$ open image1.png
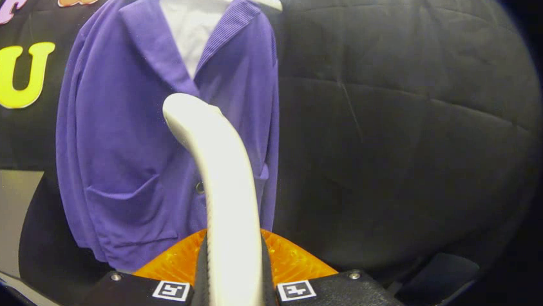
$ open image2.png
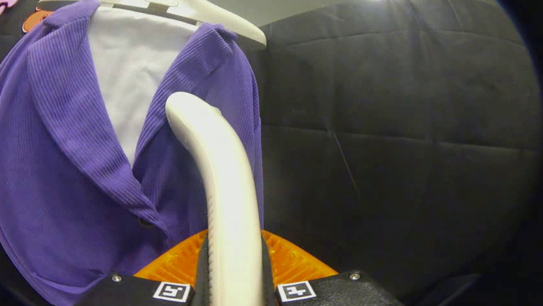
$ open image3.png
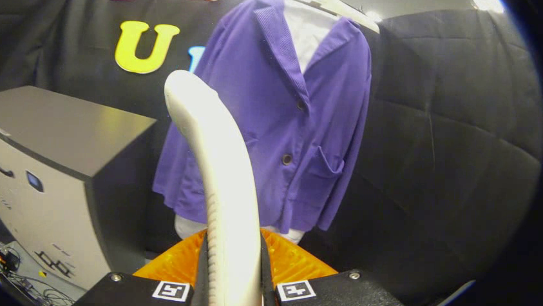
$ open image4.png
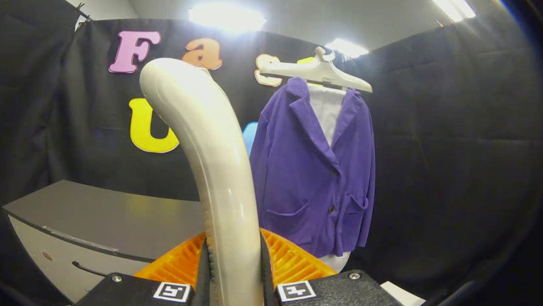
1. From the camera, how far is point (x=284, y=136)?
52.2cm.
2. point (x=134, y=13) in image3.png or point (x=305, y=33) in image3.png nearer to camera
Point (x=305, y=33) in image3.png.
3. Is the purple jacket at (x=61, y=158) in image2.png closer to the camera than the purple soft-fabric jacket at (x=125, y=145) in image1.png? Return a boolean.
True
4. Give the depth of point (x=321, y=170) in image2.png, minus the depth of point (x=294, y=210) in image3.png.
19.9cm.
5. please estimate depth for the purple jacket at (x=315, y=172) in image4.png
55.0cm.
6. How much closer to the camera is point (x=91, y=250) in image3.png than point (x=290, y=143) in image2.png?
52.9cm.
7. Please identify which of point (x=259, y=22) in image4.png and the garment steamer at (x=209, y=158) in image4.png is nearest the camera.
The garment steamer at (x=209, y=158) in image4.png.
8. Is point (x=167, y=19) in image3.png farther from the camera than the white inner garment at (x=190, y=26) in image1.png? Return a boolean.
True
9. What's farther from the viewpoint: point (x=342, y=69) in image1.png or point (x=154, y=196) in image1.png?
Point (x=342, y=69) in image1.png.
